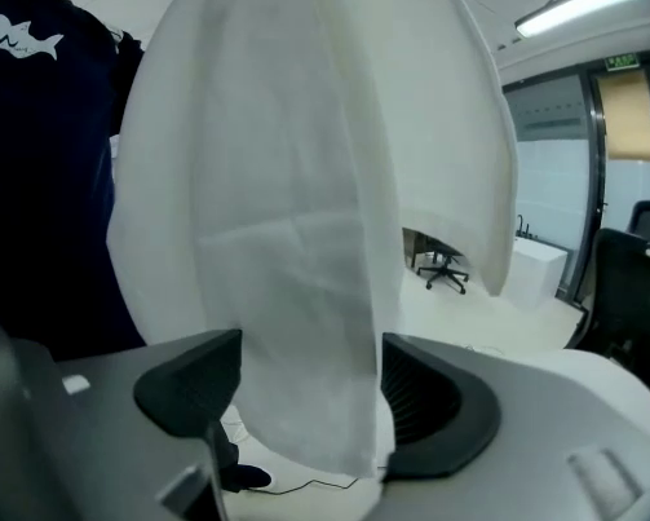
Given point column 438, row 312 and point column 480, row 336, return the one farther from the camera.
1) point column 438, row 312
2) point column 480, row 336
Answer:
1
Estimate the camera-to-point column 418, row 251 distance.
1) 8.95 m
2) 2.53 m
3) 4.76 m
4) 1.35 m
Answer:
2
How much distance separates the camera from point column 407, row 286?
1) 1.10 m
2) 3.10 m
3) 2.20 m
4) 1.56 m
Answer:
3
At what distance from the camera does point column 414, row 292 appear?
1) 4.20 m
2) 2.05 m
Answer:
2
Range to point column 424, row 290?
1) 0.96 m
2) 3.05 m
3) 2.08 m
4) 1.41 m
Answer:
3
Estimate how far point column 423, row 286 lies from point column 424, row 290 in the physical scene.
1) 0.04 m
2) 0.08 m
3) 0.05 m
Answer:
2
